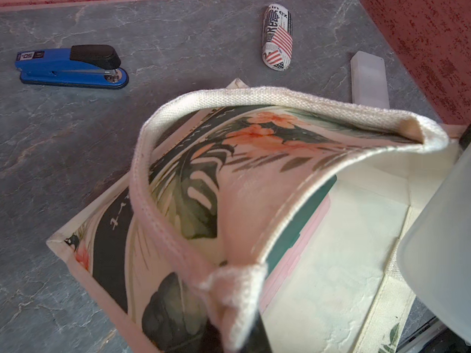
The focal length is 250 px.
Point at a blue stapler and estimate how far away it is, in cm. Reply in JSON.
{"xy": [81, 66], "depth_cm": 38.7}
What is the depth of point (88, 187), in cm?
36.2
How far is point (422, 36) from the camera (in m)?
0.639
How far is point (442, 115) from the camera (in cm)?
64.5
